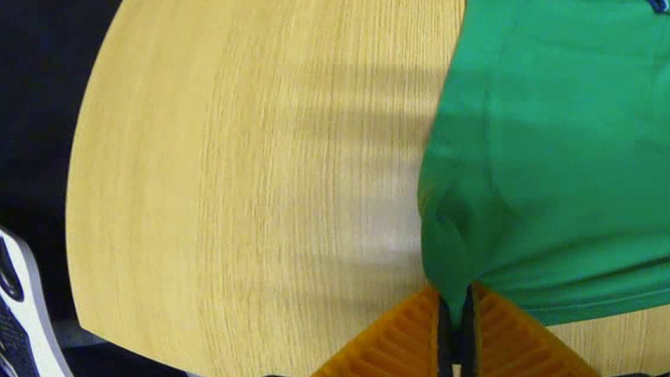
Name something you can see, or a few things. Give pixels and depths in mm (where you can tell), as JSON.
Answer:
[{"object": "smooth pale wood-grain bench", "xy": [264, 131], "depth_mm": 298}, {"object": "matt green knitted-cloth polo shirt", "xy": [605, 154]}]

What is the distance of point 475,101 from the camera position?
24.6 centimetres

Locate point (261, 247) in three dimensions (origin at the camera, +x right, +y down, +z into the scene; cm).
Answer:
(-5.8, 5.1, 28.5)

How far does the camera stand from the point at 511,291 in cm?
20.2

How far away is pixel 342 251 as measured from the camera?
0.872 ft

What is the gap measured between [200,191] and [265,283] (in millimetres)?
100

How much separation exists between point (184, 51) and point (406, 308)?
1.120 ft

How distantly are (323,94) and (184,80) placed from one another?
0.152m

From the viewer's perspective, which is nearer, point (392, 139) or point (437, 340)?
point (437, 340)

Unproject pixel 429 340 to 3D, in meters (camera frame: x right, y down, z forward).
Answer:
(0.026, 0.055, 0.109)

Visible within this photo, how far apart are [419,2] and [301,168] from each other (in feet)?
0.603

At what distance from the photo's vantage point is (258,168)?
29.4 centimetres

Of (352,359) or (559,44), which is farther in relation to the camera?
(559,44)

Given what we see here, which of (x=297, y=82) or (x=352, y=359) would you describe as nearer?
(x=352, y=359)

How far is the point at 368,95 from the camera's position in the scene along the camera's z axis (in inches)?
10.90

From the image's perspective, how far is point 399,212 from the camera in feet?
0.844

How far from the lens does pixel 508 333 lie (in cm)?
10.3

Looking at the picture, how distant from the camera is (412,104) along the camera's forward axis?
10.46 inches
